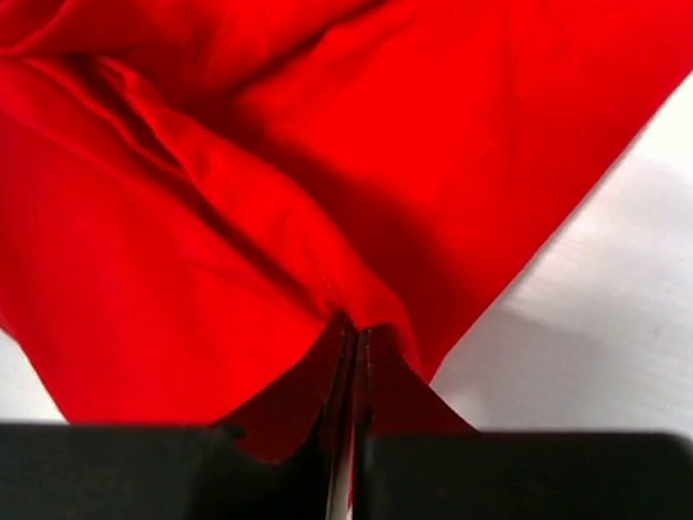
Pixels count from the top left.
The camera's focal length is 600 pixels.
I'm trying to figure out if point (312,133) or point (602,154) is closer to the camera. Which? Answer in a sentence. Point (602,154) is closer.
I'm trying to figure out if point (619,69) or point (467,390) is closer to the camera. Which? Answer in a sentence. Point (619,69) is closer.
From the camera, how far is point (628,324)? Tell me briefly. Roughly 16.8 cm.
